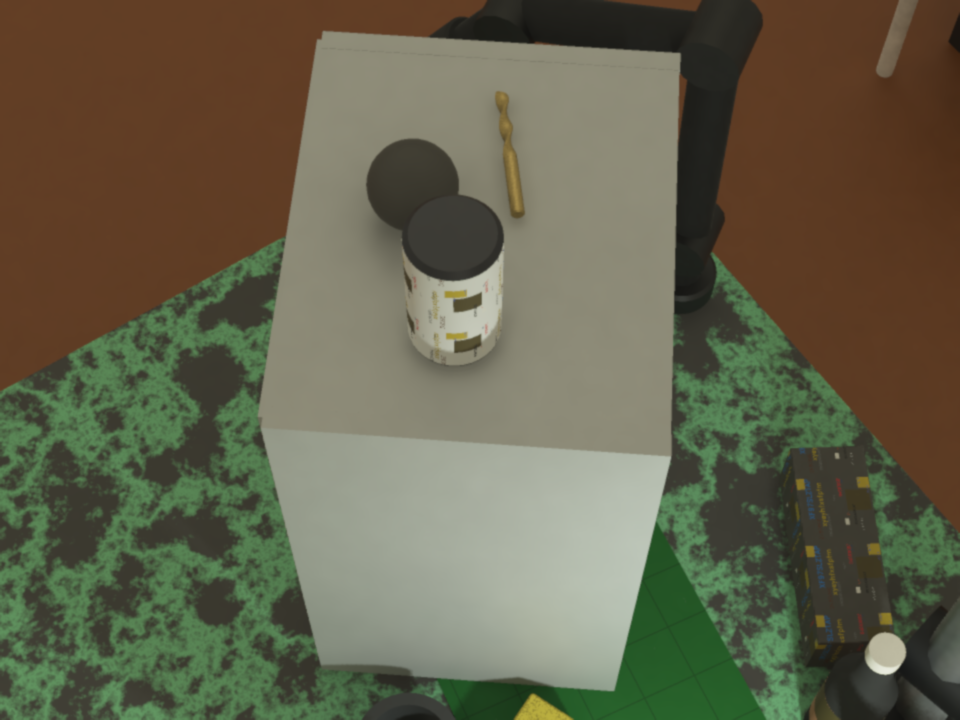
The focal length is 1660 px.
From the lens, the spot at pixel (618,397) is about 3.8 feet away.
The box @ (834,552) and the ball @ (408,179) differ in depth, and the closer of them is the ball.
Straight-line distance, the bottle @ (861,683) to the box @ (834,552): 0.6 feet.
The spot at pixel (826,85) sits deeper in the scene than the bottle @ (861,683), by 4.5 feet.
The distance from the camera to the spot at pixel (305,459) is 3.8 feet.
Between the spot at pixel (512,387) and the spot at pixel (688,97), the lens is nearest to the spot at pixel (512,387).
